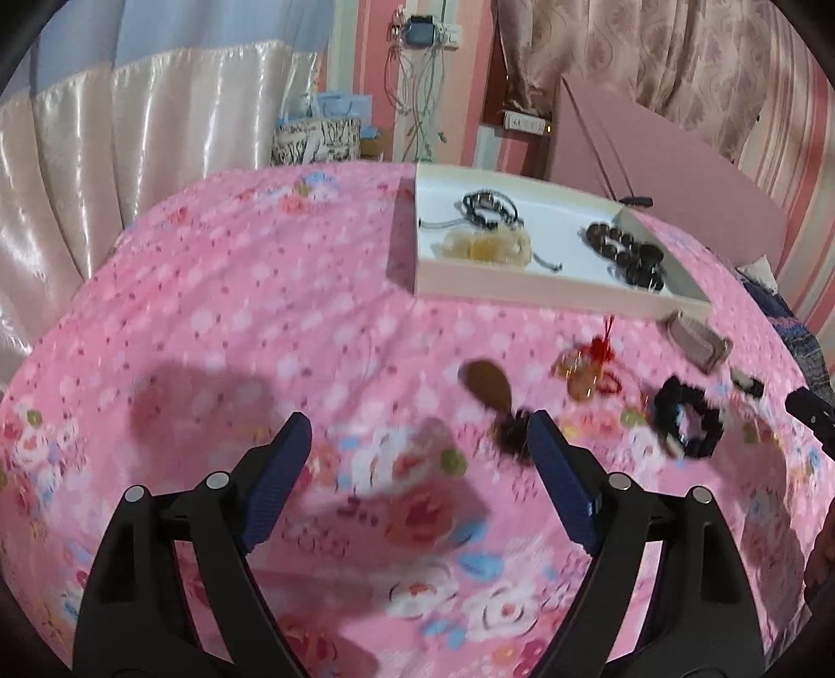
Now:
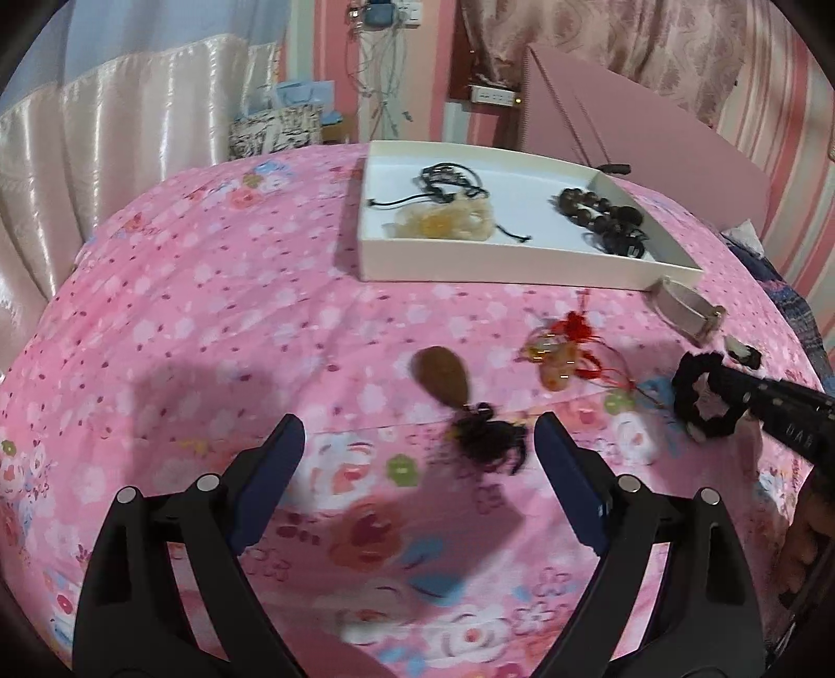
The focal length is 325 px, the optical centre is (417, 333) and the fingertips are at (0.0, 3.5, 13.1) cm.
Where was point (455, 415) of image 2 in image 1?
[498, 417]
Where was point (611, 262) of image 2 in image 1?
[632, 294]
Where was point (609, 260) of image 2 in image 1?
[630, 292]
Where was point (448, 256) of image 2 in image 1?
[490, 279]
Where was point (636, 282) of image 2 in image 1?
[654, 314]
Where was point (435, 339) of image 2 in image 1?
[480, 352]
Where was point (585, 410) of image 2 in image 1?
[604, 422]
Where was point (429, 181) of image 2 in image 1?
[471, 207]
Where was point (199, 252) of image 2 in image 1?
[254, 251]
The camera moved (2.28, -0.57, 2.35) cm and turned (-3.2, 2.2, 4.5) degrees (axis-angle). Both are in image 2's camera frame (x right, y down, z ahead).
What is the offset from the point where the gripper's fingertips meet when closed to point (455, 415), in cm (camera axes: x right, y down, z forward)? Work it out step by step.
Match in image 1: (498, 417)
Lens distortion: too large to triangulate
Estimated depth ≈ 15.3 cm
Right of the camera = (x - centre x) × depth / focal length = (455 - 417) × 15.3 / 325 = 1.8 cm
Down from the camera = (y - centre y) × depth / focal length = (415 - 333) × 15.3 / 325 = 3.9 cm
From the fingertips = (right, down, depth) - fingertips = (1.8, 3.9, 15.3) - (0.0, 3.5, 13.1) = (1.8, 0.4, 2.2) cm
Between the fingers? no
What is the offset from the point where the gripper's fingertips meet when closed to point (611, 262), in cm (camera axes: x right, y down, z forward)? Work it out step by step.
Match in image 1: (632, 294)
Lens distortion: too large to triangulate
Estimated depth ≈ 21.5 cm
Right of the camera ≈ 15.1 cm
Down from the camera ≈ -5.5 cm
From the fingertips = (right, down, depth) - fingertips = (15.1, -5.5, 21.5) - (0.0, 3.5, 13.1) = (15.1, -9.0, 8.4) cm
Between the fingers? no
